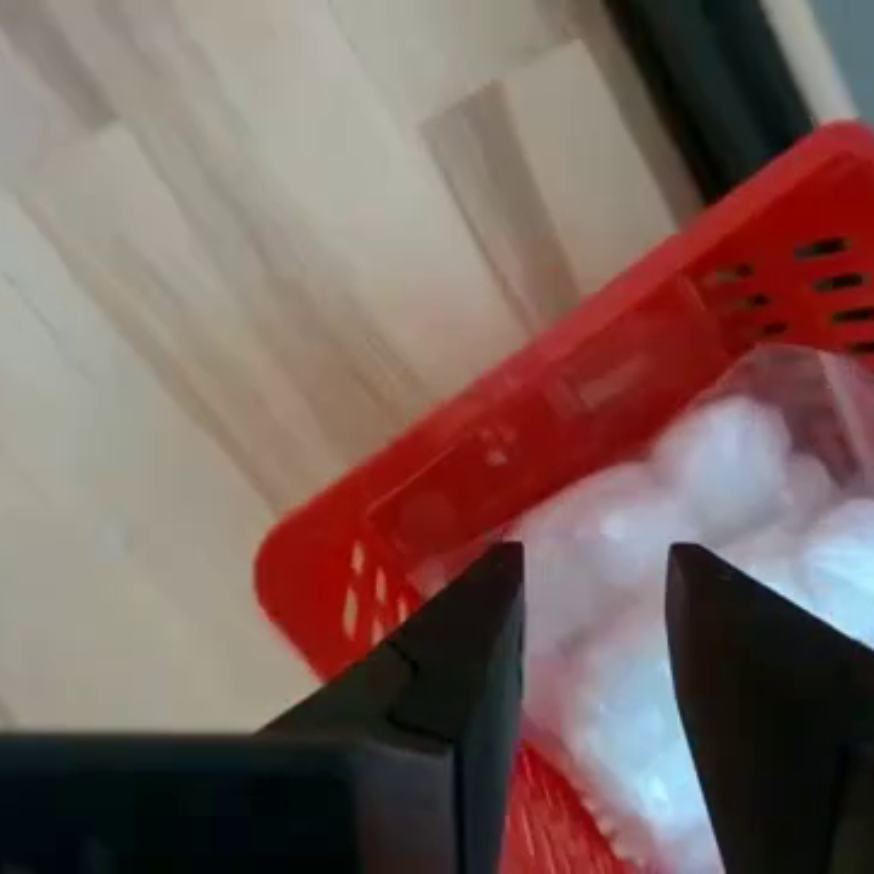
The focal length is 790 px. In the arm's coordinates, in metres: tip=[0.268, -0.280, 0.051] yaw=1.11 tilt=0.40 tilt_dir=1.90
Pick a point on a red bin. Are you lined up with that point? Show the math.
Red bin: at (477, 474)
Going straight down, the gripper lands at: (489, 506)
Error right in the picture ~ -0.002 m
Error up in the picture ~ 0.007 m
Picture right, in the arm's axes = (cos(yaw), sin(yaw)) = (cos(1.11), sin(1.11)) = (0.445, 0.896)
Picture up, in the arm's axes = (-sin(yaw), cos(yaw)) = (-0.896, 0.445)
Move = error right * picture right + error up * picture up = -0.002 * (0.445, 0.896) + 0.007 * (-0.896, 0.445) = (-0.007, 0.001) m
Goal = tip + move = (0.268, -0.280) + (-0.007, 0.001) = (0.261, -0.279) m
Distance to move = sqrt((-0.007)**2 + 0.001**2) = 0.007 m
Lined up (within 0.02 m)? 0.007 < 0.02, so yes
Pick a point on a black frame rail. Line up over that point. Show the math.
Black frame rail: at (717, 86)
Going straight down, the gripper lands at: (489, 506)
Error right in the picture ~ 0.043 m
Error up in the picture ~ 0.085 m
Picture right, in the arm's axes = (cos(yaw), sin(yaw)) = (cos(1.11), sin(1.11)) = (0.445, 0.896)
Picture up, in the arm's axes = (-sin(yaw), cos(yaw)) = (-0.896, 0.445)
Move = error right * picture right + error up * picture up = 0.043 * (0.445, 0.896) + 0.085 * (-0.896, 0.445) = (-0.057, 0.076) m
Goal = tip + move = (0.268, -0.280) + (-0.057, 0.076) = (0.211, -0.204) m
Distance to move = sqrt((-0.057)**2 + 0.076**2) = 0.095 m
Lined up before moving (within 0.02 m)? 0.095 >= 0.02, so no
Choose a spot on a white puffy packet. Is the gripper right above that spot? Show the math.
White puffy packet: at (838, 571)
Going straight down, the gripper lands at: (489, 506)
Error right in the picture ~ 0.050 m
Error up in the picture ~ -0.006 m
Picture right, in the arm's axes = (cos(yaw), sin(yaw)) = (cos(1.11), sin(1.11)) = (0.445, 0.896)
Picture up, in the arm's axes = (-sin(yaw), cos(yaw)) = (-0.896, 0.445)
Move = error right * picture right + error up * picture up = 0.050 * (0.445, 0.896) + (-0.006) * (-0.896, 0.445) = (0.028, 0.042) m
Goal = tip + move = (0.268, -0.280) + (0.028, 0.042) = (0.296, -0.238) m
Distance to move = sqrt(0.028**2 + 0.042**2) = 0.050 m
Lined up (within 0.02 m)? 0.050 >= 0.02, so no
